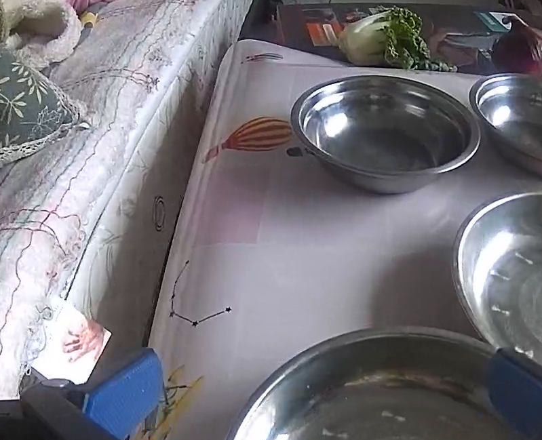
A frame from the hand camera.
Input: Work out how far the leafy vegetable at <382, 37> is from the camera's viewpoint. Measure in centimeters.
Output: 67.6
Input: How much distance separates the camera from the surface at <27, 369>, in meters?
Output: 0.300
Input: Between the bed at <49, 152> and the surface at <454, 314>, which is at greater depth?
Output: bed at <49, 152>
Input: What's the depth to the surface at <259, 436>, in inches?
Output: 10.3
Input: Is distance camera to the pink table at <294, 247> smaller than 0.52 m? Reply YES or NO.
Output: YES
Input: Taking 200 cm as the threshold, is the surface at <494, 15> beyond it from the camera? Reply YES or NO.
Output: NO
